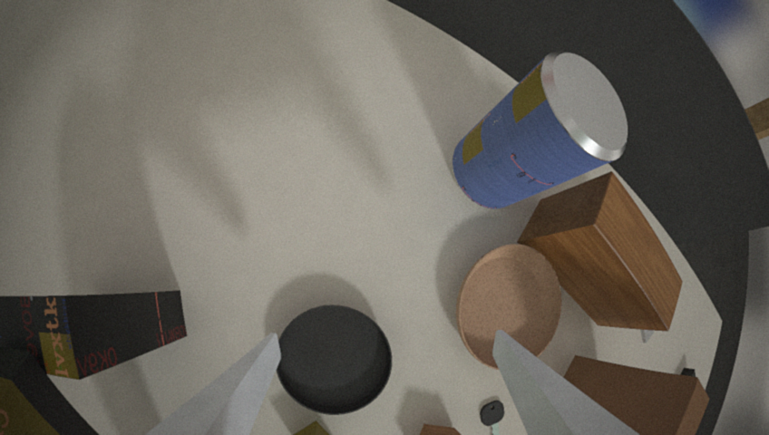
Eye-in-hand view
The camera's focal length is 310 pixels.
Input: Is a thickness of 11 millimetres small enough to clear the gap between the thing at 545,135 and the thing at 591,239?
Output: Yes
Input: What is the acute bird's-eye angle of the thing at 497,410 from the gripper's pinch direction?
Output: Roughly 79°
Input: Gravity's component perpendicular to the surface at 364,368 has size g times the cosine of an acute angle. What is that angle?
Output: Roughly 0°
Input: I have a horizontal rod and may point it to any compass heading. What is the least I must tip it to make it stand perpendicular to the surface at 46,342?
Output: Roughly 90°
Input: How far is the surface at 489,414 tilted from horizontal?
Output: Roughly 1°
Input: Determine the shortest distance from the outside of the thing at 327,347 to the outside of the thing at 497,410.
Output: Roughly 89 millimetres
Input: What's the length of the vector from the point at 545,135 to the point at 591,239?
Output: Roughly 82 millimetres
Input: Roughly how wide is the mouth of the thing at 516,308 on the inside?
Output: Roughly 93 millimetres
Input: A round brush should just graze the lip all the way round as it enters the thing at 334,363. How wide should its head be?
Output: Roughly 73 millimetres
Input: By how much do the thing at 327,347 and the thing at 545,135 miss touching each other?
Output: Roughly 114 millimetres
